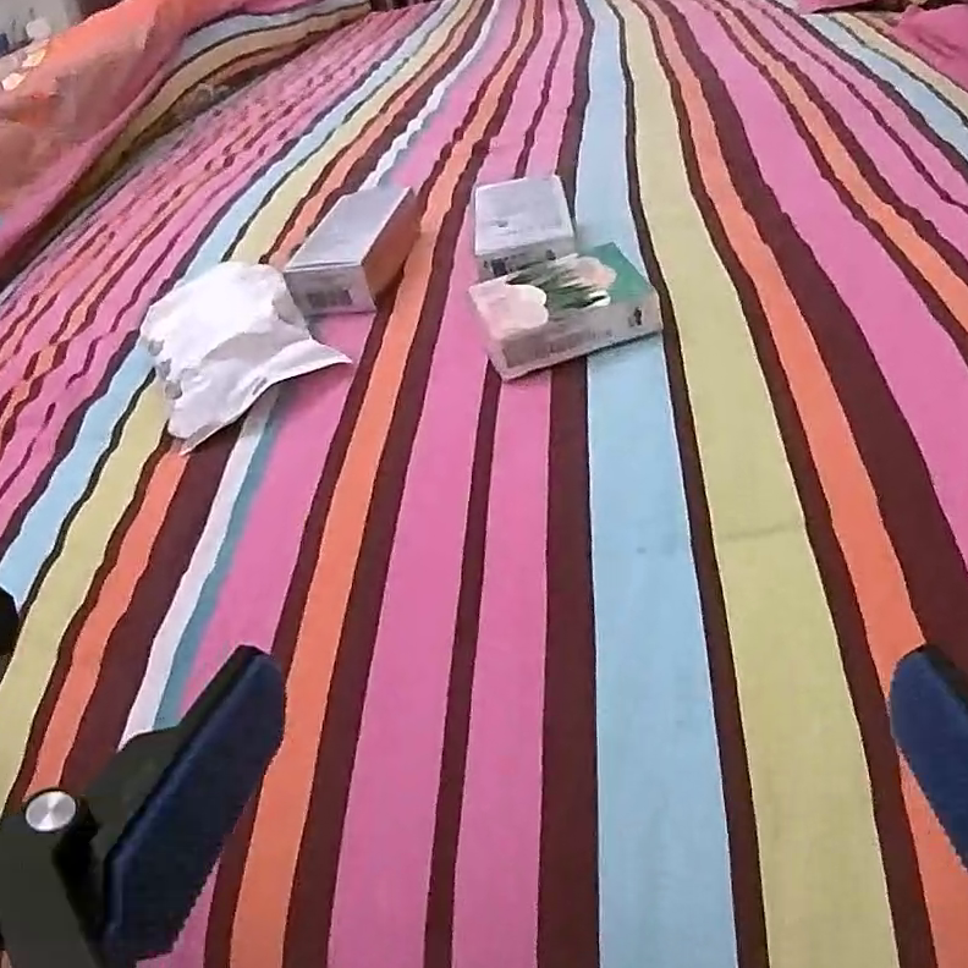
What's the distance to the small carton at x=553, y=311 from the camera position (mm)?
297

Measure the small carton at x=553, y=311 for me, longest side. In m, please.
0.069

